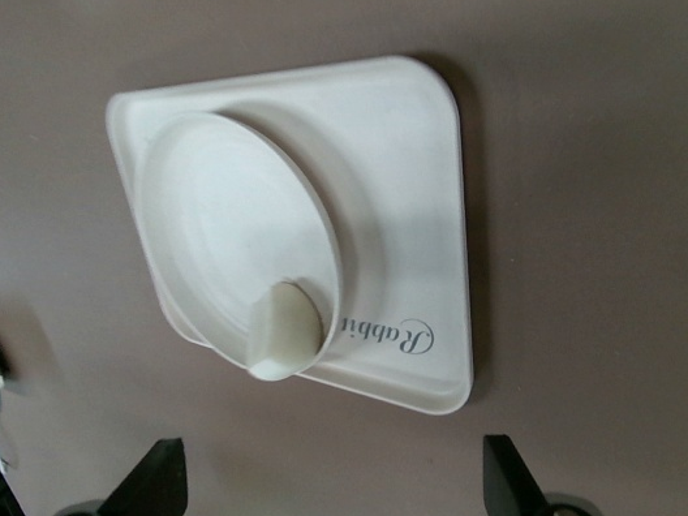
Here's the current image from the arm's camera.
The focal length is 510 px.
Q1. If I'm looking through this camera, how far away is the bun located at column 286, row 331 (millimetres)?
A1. 348 millimetres

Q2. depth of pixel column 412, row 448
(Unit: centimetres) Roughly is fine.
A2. 38 centimetres

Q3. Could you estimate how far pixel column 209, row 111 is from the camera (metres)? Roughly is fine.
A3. 0.37 metres

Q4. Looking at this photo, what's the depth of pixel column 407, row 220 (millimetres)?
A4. 302 millimetres

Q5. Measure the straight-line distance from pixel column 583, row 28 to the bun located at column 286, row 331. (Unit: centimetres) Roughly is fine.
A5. 25 centimetres

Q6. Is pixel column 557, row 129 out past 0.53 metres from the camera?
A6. Nope

